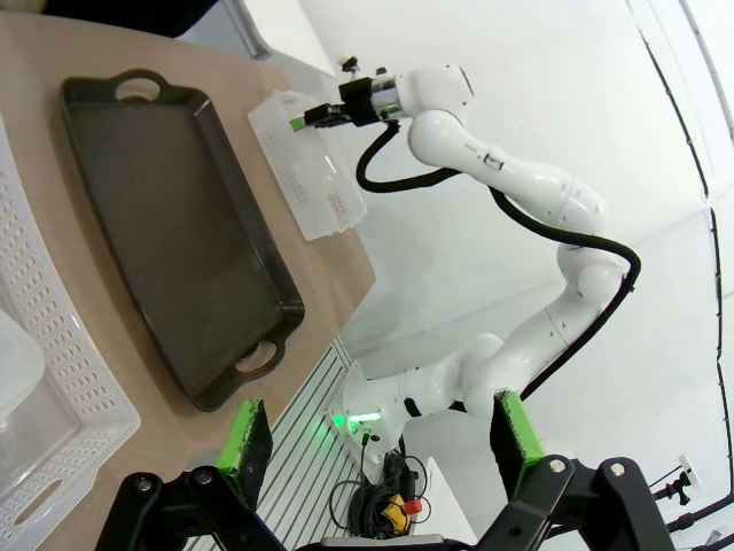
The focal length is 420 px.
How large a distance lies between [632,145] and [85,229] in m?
1.846

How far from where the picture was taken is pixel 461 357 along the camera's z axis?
0.958 m

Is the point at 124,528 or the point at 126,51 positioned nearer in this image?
the point at 124,528

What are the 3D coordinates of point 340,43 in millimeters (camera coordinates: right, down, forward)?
(-102, -933, 1464)

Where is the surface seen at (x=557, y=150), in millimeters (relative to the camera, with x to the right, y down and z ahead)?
(780, -524, 1520)

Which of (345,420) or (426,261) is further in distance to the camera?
(426,261)

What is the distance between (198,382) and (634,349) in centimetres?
190.9

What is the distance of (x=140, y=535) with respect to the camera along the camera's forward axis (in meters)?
0.072

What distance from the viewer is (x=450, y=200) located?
1.700 meters

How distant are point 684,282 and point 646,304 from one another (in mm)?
229

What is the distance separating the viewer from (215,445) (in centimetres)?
40.7

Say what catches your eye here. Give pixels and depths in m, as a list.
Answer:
- tray (173, 219): 0.466 m

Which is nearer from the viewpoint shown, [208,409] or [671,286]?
[208,409]

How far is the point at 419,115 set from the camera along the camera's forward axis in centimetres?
69.2

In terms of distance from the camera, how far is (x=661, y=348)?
1626 millimetres

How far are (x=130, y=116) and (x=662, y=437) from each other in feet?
8.368

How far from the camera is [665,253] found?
152.2cm

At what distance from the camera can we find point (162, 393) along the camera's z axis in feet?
1.218
